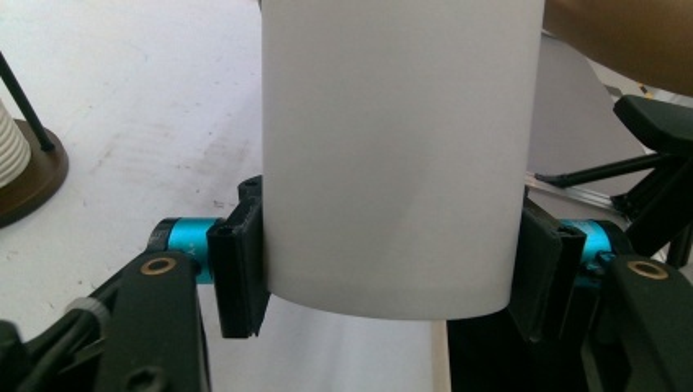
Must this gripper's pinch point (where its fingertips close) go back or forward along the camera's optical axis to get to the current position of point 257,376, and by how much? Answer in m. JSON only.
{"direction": "forward", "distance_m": 0.081}

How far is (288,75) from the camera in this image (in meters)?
0.07

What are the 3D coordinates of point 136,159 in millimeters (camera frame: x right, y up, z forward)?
(-167, 29, 280)

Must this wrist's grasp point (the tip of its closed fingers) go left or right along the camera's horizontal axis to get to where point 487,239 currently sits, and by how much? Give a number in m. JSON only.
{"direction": "right", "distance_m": 0.019}

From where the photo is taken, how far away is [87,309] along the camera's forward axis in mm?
64

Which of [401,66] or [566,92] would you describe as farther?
[566,92]

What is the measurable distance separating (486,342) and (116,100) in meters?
0.43

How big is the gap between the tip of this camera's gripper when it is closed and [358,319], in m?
0.14

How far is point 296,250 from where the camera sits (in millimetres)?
74

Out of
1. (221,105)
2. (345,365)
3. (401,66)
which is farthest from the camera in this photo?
(221,105)

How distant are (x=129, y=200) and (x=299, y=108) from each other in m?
0.24

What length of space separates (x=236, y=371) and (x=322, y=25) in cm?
19.1

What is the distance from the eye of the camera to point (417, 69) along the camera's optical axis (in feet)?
0.20

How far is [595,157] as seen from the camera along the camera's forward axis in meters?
1.54

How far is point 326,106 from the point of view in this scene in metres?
0.07

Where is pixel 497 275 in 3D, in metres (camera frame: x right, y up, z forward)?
(0.032, -0.017, 0.075)

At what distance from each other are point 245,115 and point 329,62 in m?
0.30

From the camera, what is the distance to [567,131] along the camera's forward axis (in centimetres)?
164.7

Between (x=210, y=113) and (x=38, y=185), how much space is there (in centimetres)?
14.5

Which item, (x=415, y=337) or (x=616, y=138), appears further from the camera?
(x=616, y=138)

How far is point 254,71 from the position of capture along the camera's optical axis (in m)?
0.40

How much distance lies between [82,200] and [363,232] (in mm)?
259

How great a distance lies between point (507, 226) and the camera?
0.245 ft

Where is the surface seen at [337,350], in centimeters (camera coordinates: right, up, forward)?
(-0.6, -9.3, 21.2)

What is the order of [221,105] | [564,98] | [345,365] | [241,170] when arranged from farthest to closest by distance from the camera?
[564,98]
[221,105]
[241,170]
[345,365]

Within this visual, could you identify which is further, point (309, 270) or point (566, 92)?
point (566, 92)

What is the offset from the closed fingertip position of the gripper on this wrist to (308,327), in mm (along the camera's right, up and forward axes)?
(-33, -74, 104)
